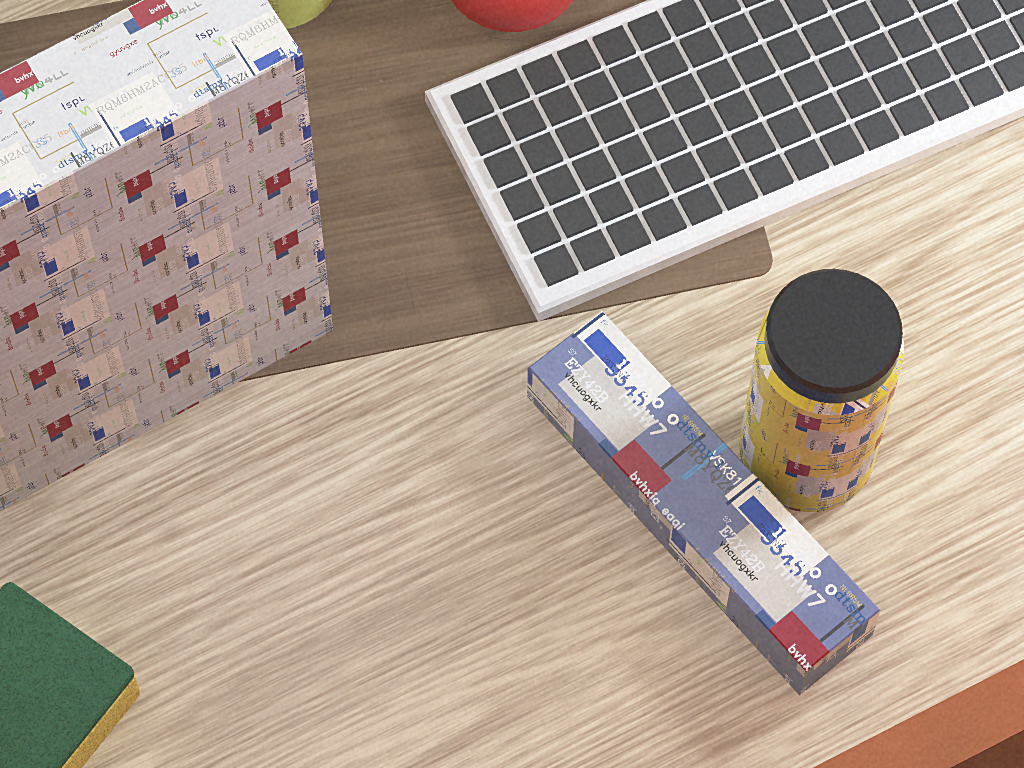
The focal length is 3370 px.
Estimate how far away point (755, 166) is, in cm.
161.8
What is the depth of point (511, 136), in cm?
162.7
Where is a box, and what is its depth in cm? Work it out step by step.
Location: (701, 503)
Endpoints: (558, 344), (844, 658)
Span in the image = √((844 - 558)² + (658 - 344)²) = 425 px
Real span ≈ 19.5 cm
Distance = focal length × real span / span in the image = 3370 × 19.5 / 425 = 154.6 cm
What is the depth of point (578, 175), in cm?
161.7
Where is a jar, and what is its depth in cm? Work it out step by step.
Location: (821, 388)
Endpoints: (752, 371), (889, 409)
Span in the image = √((889 - 752)² + (409 - 371)²) = 142 px
Real span ≈ 6.2 cm
Distance = focal length × real span / span in the image = 3370 × 6.2 / 142 = 147.1 cm
